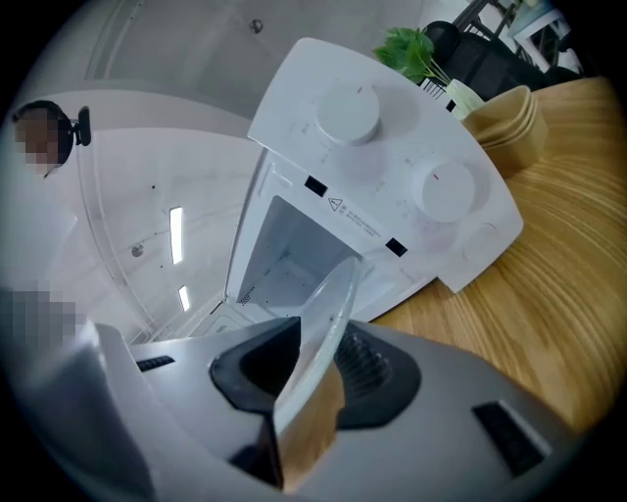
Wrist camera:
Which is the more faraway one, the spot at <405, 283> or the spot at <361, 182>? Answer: The spot at <405, 283>.
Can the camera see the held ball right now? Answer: No.
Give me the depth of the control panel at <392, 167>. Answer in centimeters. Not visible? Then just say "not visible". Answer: 8.4 cm.
